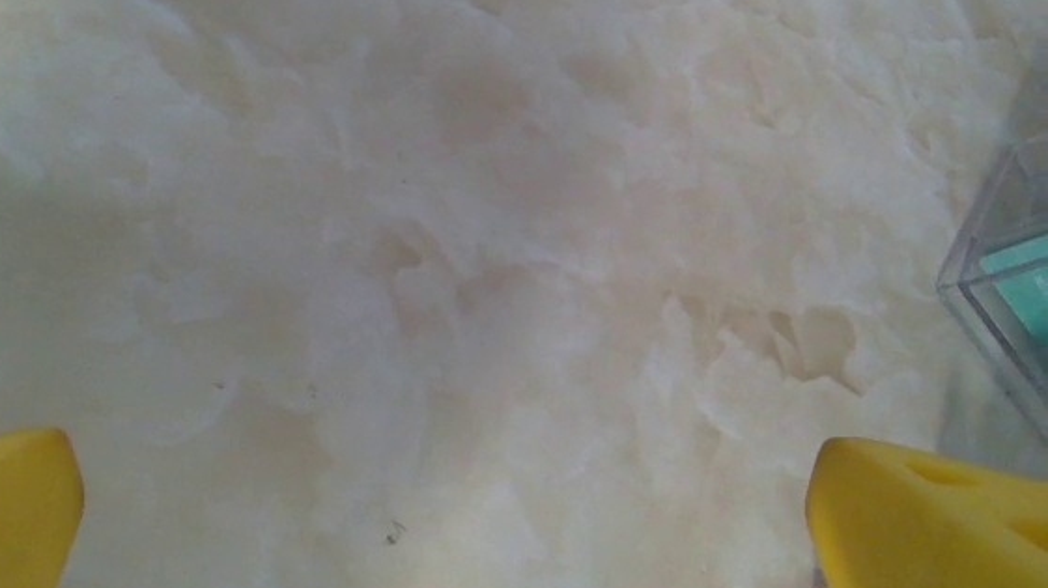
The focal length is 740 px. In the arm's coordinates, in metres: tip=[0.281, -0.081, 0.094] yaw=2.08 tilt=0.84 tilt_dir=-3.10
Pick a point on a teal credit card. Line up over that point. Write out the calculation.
Teal credit card: at (1024, 292)
Going straight down, the gripper lands at: (280, 443)
Error right in the picture ~ 0.266 m
Error up in the picture ~ 0.050 m
Picture right, in the arm's axes = (cos(yaw), sin(yaw)) = (cos(2.08), sin(2.08)) = (-0.487, 0.873)
Picture up, in the arm's axes = (-sin(yaw), cos(yaw)) = (-0.873, -0.487)
Move = error right * picture right + error up * picture up = 0.266 * (-0.487, 0.873) + 0.050 * (-0.873, -0.487) = (-0.173, 0.208) m
New position = tip + move = (0.281, -0.081) + (-0.173, 0.208) = (0.108, 0.127) m
Distance to move = sqrt((-0.173)**2 + 0.208**2) = 0.271 m
Lined up before the move (within 0.02 m)? 0.271 >= 0.02, so no
